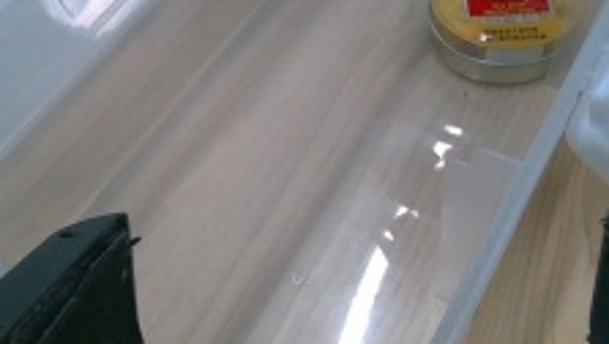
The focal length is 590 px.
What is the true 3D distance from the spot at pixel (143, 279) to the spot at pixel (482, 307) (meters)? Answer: approximately 0.142m
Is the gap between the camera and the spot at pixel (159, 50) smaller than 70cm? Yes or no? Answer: yes
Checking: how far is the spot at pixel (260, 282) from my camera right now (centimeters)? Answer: approximately 24.6cm
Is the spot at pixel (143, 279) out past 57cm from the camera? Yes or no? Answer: no
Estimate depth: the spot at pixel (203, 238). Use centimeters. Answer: approximately 26.2cm
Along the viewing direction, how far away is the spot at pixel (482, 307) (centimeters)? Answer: approximately 22.8cm
